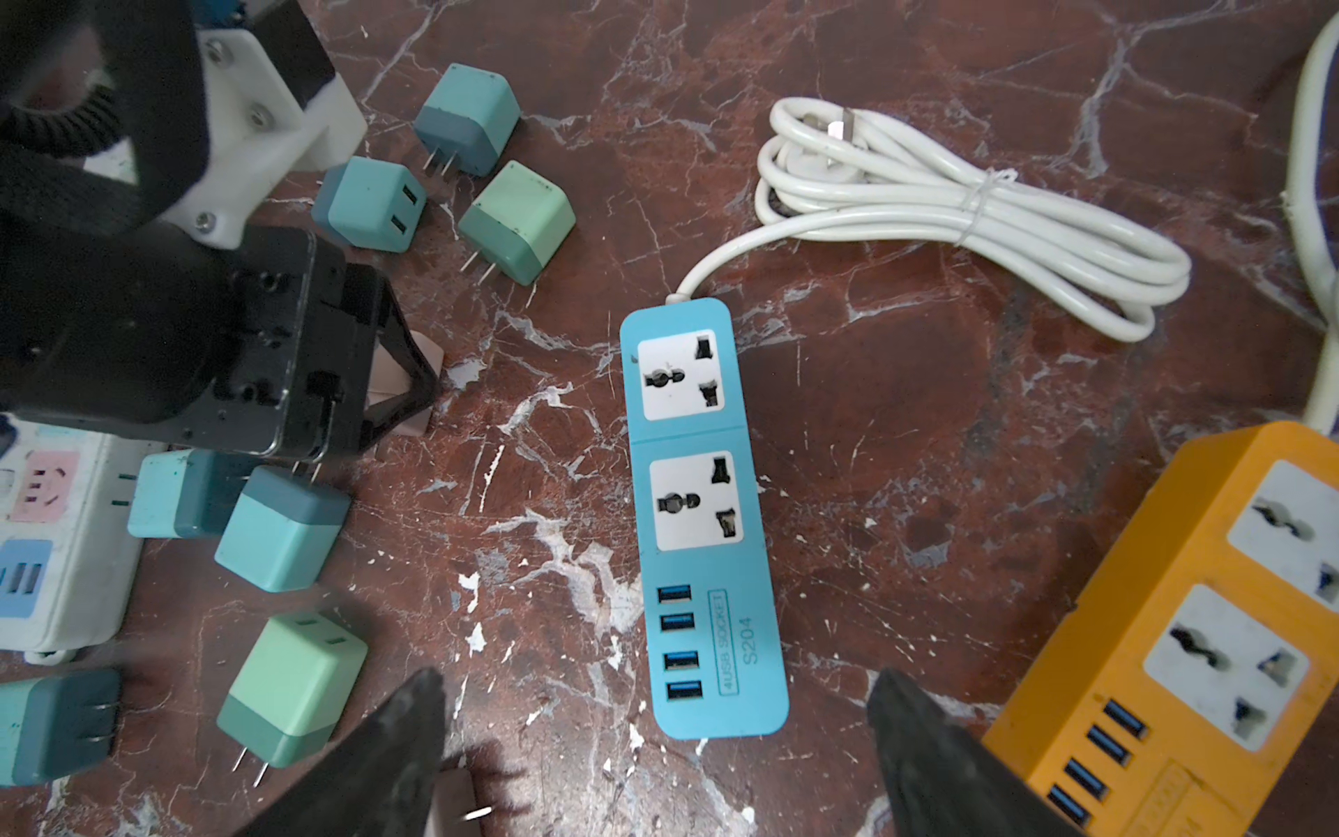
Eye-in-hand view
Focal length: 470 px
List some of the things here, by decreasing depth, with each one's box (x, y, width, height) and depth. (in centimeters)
- teal plug adapter: [414, 63, 106, 113], 25.7 cm
- teal plug adapter: [312, 157, 115, 95], 25.6 cm
- green plug adapter: [458, 160, 118, 126], 23.6 cm
- teal plug adapter: [215, 466, 136, 126], 21.8 cm
- green plug adapter: [217, 612, 151, 174], 20.1 cm
- blue power strip: [621, 299, 168, 440], 17.4 cm

